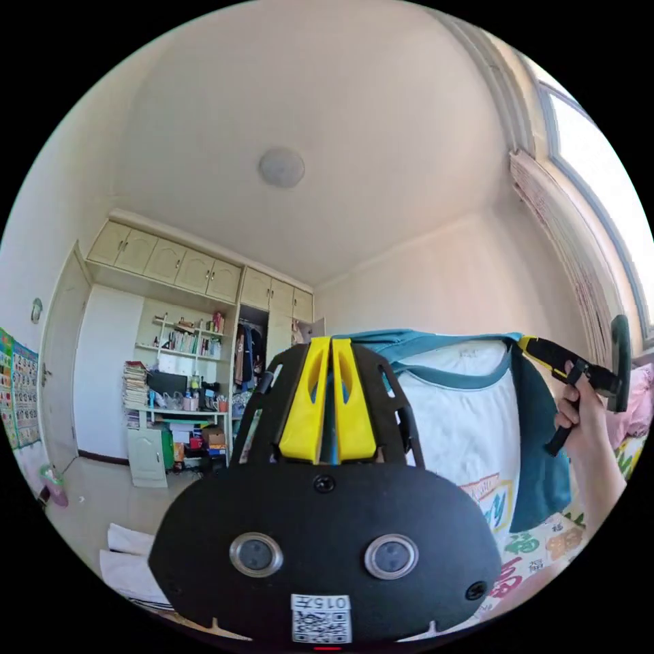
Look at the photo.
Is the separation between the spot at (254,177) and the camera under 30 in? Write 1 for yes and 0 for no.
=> 0
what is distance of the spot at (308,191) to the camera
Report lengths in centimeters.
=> 165.3 cm
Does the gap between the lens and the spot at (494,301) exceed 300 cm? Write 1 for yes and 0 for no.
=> 0
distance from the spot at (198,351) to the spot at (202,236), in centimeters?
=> 158.3 cm
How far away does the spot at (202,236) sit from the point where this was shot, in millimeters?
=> 2031 mm
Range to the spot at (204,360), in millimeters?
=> 2452 mm
